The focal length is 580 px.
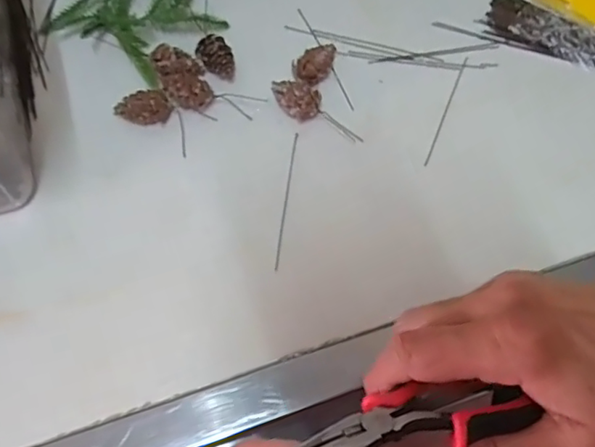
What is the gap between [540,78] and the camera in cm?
41.9

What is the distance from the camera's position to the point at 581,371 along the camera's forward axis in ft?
0.711

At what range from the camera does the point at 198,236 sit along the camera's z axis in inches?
14.28

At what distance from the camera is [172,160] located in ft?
1.268

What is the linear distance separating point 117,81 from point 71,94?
3.3cm

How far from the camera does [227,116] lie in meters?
0.400

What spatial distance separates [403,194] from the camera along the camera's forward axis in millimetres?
380

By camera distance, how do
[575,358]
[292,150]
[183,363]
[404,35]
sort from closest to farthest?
[575,358] < [183,363] < [292,150] < [404,35]

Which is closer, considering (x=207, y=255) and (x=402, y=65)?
(x=207, y=255)

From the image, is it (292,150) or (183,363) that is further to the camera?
(292,150)

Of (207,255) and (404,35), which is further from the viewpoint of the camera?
(404,35)

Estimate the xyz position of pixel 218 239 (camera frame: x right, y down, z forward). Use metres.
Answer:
(-0.050, 0.010, 0.363)

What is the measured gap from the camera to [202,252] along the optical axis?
1.178 feet

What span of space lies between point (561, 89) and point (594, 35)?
4.9 cm

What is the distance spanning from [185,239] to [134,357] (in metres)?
0.077

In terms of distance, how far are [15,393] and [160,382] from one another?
0.267 feet

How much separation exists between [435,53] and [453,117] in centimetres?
5.9

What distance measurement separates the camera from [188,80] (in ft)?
1.267

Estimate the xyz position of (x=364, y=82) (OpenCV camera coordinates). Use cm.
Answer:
(4.9, -10.2, 41.8)

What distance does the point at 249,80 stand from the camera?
0.412 metres

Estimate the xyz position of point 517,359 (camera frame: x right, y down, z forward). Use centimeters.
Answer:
(8.4, 5.2, 22.1)

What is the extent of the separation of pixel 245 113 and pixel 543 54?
0.735 ft

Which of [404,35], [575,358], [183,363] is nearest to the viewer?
[575,358]
